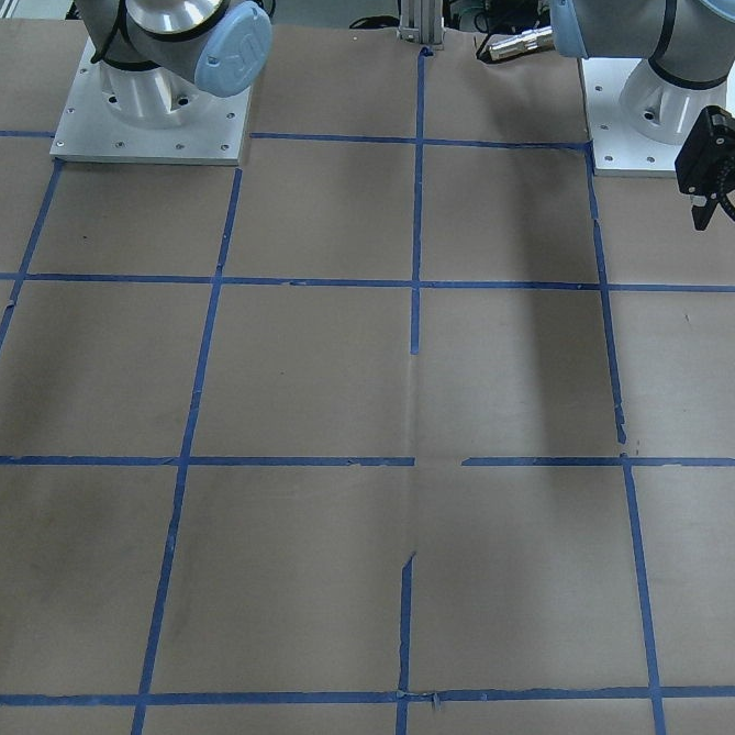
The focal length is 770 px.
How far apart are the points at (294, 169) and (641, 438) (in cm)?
58.7
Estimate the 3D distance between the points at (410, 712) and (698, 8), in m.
0.856
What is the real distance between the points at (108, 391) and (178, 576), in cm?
23.7
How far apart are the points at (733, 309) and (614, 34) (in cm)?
37.4
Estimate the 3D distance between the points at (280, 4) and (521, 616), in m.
2.073
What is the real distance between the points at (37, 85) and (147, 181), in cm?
25.9
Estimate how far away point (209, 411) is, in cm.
87.0
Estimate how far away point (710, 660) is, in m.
0.763
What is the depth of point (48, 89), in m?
1.108
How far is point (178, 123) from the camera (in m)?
1.062
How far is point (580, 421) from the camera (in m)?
0.886
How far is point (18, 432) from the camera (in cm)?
84.8
